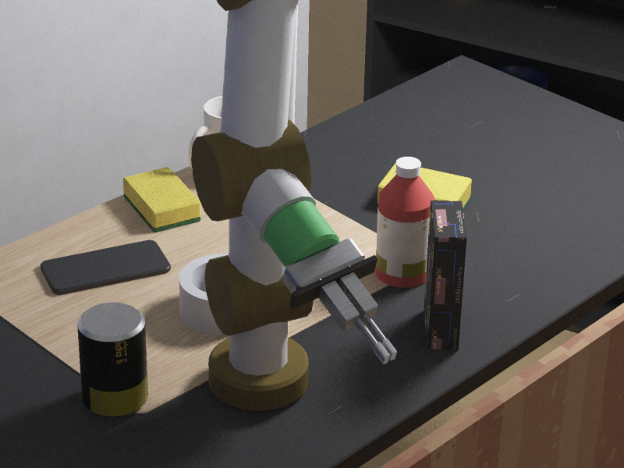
Input: The can at 113,359 and the sponge at 161,199: which is further from the camera?
Output: The sponge, it's more distant.
Input: Report the depth value at the point at 404,411. I need it in m.
Output: Estimated at 1.99 m.
Input: At what distance from the camera does the bottle at 403,227 appear? I need it in m.
Output: Roughly 2.16 m.
